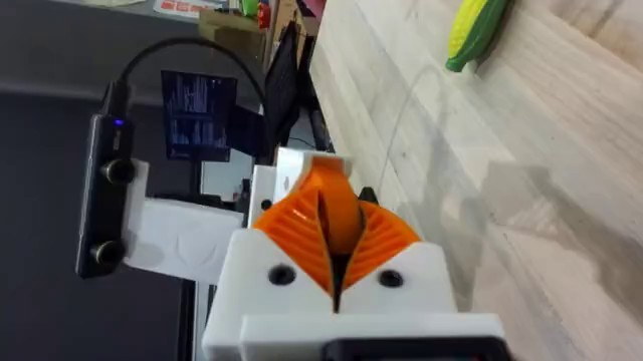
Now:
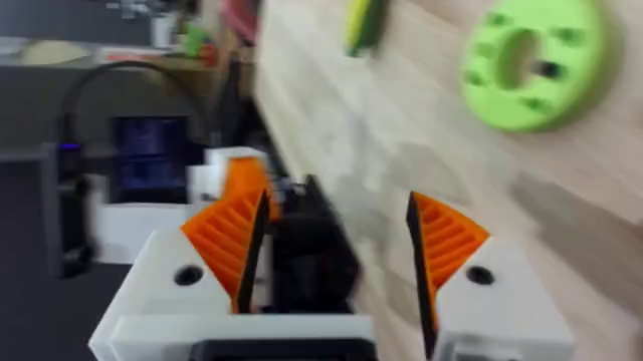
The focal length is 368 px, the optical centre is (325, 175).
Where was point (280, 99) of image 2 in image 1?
[341, 88]
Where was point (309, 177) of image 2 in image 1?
[366, 190]
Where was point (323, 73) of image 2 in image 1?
[400, 73]
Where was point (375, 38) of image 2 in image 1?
[488, 51]
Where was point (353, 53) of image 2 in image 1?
[455, 67]
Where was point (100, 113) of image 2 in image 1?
[153, 62]
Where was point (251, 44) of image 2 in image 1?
[311, 14]
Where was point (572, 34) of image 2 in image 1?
out of view
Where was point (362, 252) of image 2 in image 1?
hidden
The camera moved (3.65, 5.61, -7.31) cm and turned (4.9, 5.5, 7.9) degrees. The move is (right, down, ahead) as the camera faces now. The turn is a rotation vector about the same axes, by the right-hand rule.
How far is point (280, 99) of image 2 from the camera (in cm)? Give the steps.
Same point in image 1: (341, 88)
Lens distortion: small
Corrected for the turn = (341, 88) rotated by (-4.9, -5.5, -7.9) degrees = (296, 122)
Disparity in y = 122 - 99 = 23 px
Pixels from centre = 122 - 175 = -53 px
Depth = (focal length · move down - pixels from centre · move ahead) / disparity = (368 · 5.61 - (-53) · (-7.31)) / 23 = (2064.48 - 387.43) / 23 = 1677.05 / 23 = 72.9 cm
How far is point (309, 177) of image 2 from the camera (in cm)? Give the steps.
Same point in image 1: (366, 190)
Lens distortion: small
Corrected for the turn = (366, 190) rotated by (-4.9, -5.5, -7.9) degrees = (335, 218)
Disparity in y = 218 - 177 = 41 px
Pixels from centre = 218 - 175 = 43 px
Depth = (focal length · move down - pixels from centre · move ahead) / disparity = (368 · 5.61 - 43 · (-7.31)) / 41 = (2064.48 - (-314.33)) / 41 = 2378.81 / 41 = 58.0 cm
